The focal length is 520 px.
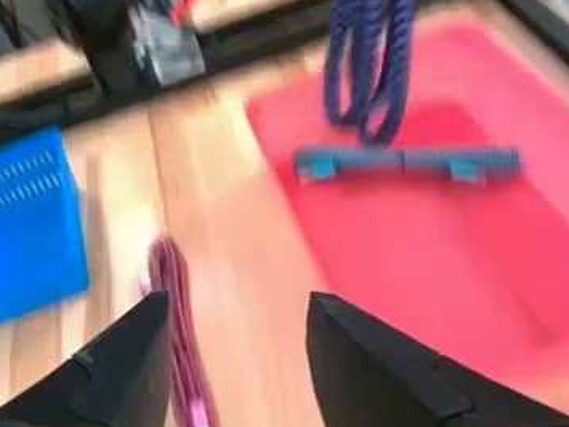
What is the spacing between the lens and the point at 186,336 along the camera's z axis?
1.168ft

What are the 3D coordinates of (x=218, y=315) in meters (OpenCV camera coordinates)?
(-0.048, 0.073, 0.369)

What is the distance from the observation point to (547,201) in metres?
0.39

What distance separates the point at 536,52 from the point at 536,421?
479 millimetres

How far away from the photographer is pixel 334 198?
417mm

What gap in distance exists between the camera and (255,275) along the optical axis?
38.5 centimetres

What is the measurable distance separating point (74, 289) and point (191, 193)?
0.416ft

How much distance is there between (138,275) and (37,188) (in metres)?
0.15

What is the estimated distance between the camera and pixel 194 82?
1.718 feet

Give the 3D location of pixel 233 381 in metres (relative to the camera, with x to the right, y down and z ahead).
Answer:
(-0.034, 0.110, 0.339)

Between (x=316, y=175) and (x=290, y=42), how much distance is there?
0.573 ft

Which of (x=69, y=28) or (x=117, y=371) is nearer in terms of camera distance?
(x=117, y=371)

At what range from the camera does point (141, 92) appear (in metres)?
0.51

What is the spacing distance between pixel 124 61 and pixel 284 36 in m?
0.16

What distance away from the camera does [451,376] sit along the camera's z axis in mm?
74

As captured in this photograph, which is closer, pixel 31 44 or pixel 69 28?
pixel 69 28

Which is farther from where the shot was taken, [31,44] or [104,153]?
[31,44]

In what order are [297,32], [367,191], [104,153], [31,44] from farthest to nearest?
[31,44]
[297,32]
[104,153]
[367,191]

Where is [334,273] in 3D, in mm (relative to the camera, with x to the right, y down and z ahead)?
(33, 43, 378)

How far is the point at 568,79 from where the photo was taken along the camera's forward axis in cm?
45.6

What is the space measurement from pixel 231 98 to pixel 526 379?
0.34 meters

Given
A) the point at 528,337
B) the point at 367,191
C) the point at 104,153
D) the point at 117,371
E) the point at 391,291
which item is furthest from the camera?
the point at 104,153

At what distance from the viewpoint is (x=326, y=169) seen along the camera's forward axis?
42.1cm
